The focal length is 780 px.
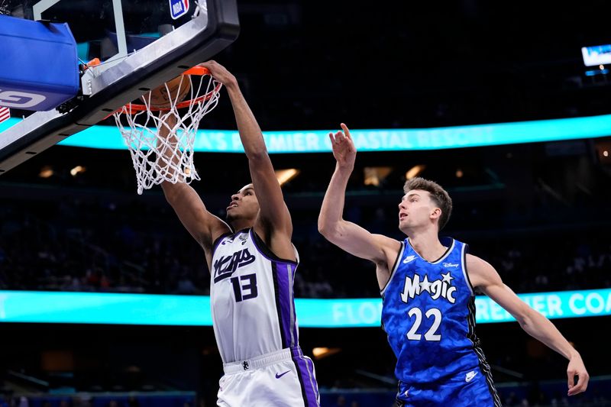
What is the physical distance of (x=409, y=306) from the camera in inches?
175

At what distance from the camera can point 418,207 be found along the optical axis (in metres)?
4.87

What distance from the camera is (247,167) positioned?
2383 centimetres

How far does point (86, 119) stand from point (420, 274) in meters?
2.05

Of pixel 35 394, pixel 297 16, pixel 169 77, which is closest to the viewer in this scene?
pixel 169 77

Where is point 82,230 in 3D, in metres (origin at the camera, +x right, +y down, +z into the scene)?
(-5.36, 0.66, 18.84)

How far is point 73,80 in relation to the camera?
3.87m

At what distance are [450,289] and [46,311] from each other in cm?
1279

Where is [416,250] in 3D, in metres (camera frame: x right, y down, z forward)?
(0.67, 0.28, 4.75)

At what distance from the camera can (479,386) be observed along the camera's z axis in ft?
14.1

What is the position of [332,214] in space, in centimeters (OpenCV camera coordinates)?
(15, 6, 444)

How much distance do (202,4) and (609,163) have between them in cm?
2317

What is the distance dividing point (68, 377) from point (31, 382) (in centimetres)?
95

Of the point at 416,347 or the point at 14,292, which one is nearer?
the point at 416,347

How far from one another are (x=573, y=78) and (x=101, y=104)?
2247 centimetres

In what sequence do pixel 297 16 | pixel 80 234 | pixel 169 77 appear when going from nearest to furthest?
1. pixel 169 77
2. pixel 80 234
3. pixel 297 16

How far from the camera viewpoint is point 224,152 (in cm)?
2088

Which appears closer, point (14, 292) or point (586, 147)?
point (14, 292)

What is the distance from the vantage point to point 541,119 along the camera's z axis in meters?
22.3

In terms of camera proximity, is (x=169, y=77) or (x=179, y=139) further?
(x=179, y=139)

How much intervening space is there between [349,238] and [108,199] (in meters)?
17.7

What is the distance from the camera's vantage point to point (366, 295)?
19734mm

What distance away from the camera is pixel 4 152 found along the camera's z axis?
431 cm
